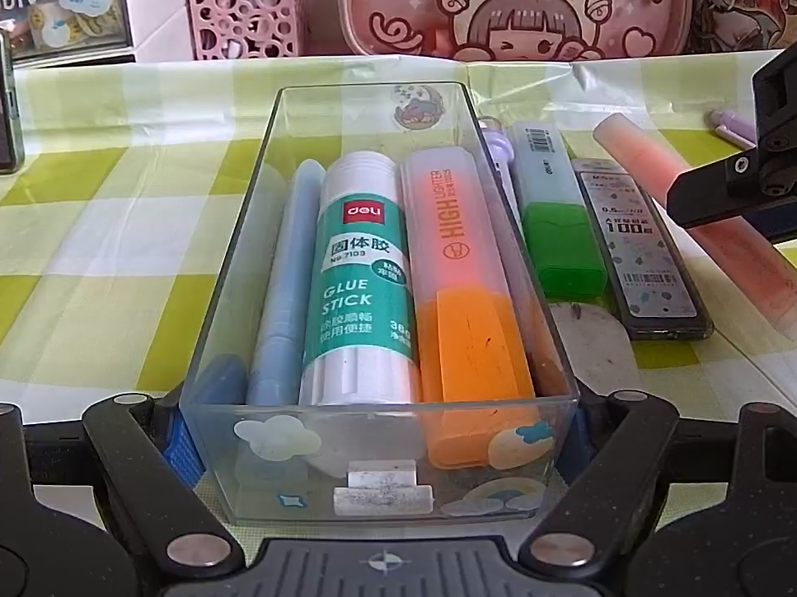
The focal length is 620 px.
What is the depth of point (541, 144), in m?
0.25
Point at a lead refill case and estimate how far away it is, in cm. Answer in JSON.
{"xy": [640, 248], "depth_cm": 19.9}
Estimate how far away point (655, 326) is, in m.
0.17
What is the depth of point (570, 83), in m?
0.32
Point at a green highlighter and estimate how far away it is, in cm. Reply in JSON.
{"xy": [554, 215], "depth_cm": 20.4}
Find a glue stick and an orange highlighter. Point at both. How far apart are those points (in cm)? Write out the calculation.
Glue stick: at (356, 281), depth ≈ 15.0 cm
Orange highlighter: at (460, 263), depth ≈ 15.4 cm
Difference across the image ≈ 2.6 cm
Depth difference = 15.4 - 15.0 = 0.4 cm
Total distance = √(difference across the image² + depth difference²) = √(2.6² + 0.4²) = 2.6 cm
